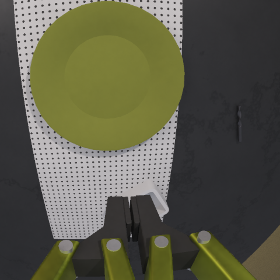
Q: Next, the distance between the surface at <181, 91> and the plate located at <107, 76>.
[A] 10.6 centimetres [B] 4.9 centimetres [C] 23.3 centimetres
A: [A] 10.6 centimetres
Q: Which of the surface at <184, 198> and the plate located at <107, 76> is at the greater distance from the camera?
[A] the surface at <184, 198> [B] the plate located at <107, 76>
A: [A] the surface at <184, 198>
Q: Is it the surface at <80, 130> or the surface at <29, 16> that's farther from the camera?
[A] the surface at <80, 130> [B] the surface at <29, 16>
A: [A] the surface at <80, 130>
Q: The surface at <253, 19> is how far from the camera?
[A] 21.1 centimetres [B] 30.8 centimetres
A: [B] 30.8 centimetres
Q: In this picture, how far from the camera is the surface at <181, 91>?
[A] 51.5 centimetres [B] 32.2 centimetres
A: [B] 32.2 centimetres
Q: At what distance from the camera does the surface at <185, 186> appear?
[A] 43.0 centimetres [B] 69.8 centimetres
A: [A] 43.0 centimetres
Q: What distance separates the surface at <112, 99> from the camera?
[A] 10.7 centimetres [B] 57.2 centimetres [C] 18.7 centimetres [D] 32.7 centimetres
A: [D] 32.7 centimetres
